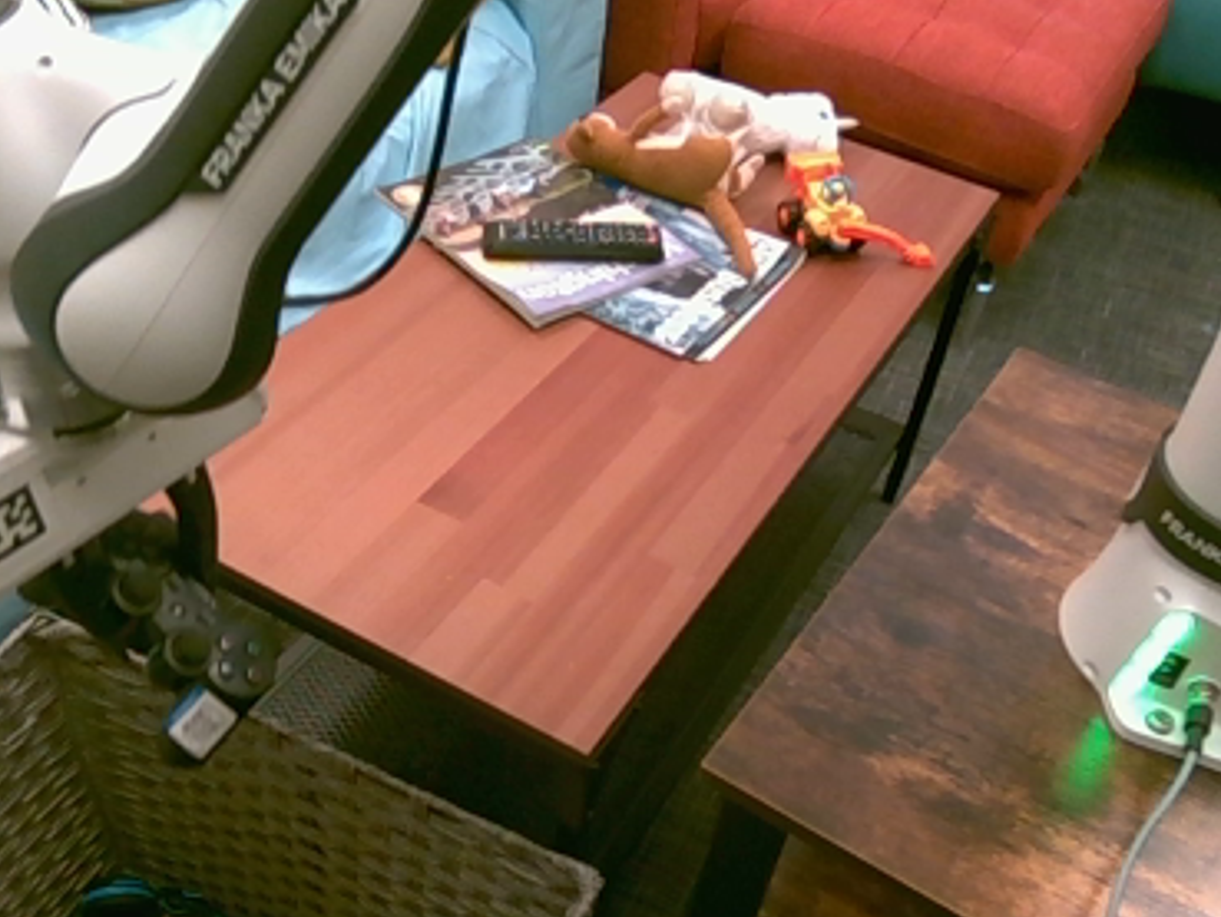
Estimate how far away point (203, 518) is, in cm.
74.6
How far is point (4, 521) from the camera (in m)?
0.634
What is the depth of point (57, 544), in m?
0.665
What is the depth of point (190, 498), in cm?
73.1
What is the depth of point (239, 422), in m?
0.726
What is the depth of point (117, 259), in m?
0.473
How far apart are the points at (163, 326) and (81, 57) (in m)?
0.137
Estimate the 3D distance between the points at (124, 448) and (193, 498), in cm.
6.8
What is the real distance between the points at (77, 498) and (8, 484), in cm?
3.9
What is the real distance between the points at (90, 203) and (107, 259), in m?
0.021
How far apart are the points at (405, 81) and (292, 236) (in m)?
0.071
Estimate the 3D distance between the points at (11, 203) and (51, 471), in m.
0.148
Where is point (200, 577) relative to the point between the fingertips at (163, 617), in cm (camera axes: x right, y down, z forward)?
2.0, -2.4, 0.6
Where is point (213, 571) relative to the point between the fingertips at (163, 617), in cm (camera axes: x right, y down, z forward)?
2.9, -2.7, 0.0
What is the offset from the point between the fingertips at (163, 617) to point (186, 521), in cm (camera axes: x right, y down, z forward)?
2.4, -5.5, -3.1
